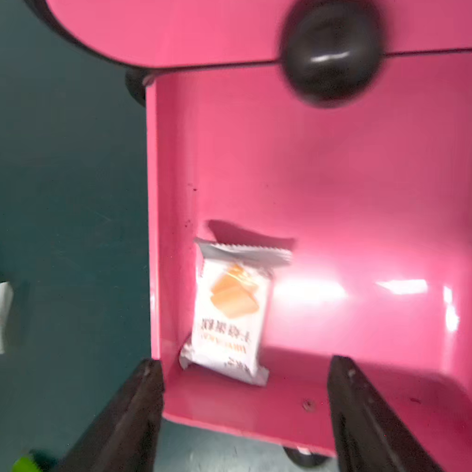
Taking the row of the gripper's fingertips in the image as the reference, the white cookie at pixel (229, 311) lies above it.
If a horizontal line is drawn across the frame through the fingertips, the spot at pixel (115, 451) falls below it.
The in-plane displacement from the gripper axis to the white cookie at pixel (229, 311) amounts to 0.1 inches left and 1.8 inches down.
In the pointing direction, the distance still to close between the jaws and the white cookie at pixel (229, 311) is 2.9 inches.
